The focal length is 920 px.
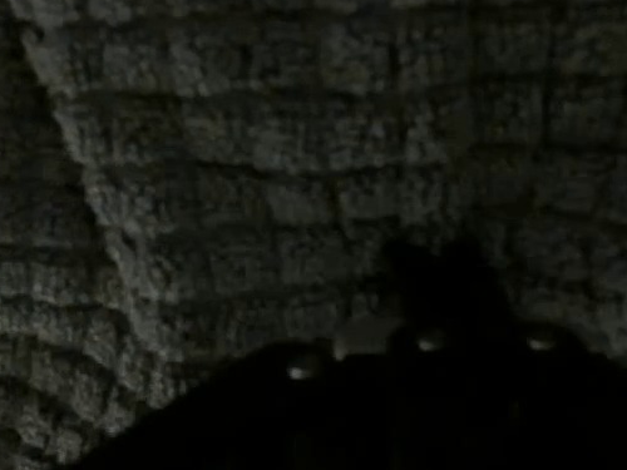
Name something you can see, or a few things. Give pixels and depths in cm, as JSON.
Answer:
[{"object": "dark grey waffle-textured blanket", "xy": [339, 45], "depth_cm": 14.1}]

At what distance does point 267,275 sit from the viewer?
0.160 m

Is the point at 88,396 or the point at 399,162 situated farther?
the point at 88,396

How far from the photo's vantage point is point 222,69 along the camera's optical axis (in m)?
0.147

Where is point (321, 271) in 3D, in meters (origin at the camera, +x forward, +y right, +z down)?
(0.157, 0.001, 0.006)

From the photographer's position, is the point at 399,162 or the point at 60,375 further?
the point at 60,375

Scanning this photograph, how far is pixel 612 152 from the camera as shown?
13.9cm

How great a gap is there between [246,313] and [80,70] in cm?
5.1

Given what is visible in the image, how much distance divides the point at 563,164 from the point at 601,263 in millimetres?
16

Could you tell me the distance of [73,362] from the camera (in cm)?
19.6

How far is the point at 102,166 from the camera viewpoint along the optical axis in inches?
6.33

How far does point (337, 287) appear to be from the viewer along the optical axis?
0.158 meters

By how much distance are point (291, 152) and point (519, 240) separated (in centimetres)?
3.9

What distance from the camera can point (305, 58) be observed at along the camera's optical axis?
0.471 feet

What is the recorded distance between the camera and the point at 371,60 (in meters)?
0.141

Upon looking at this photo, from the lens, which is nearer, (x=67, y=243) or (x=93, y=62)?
(x=93, y=62)

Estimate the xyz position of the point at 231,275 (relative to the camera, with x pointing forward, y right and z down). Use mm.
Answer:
(161, -15, 7)
